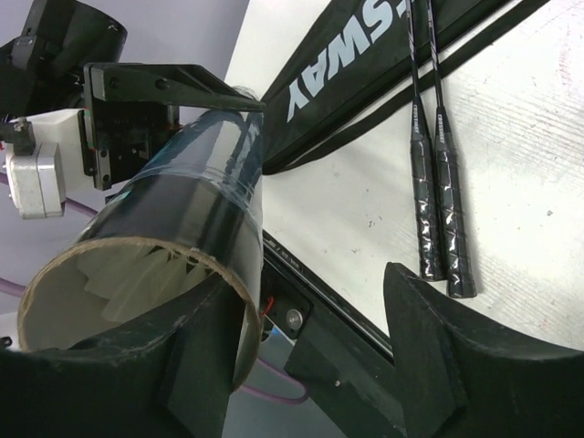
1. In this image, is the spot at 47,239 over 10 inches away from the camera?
Yes.
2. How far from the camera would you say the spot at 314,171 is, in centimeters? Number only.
55.3
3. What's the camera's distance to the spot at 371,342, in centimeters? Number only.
50.0
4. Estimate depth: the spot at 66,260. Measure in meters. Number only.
0.119
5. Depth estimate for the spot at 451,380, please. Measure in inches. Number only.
2.8
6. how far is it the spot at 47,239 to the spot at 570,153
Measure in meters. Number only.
0.748
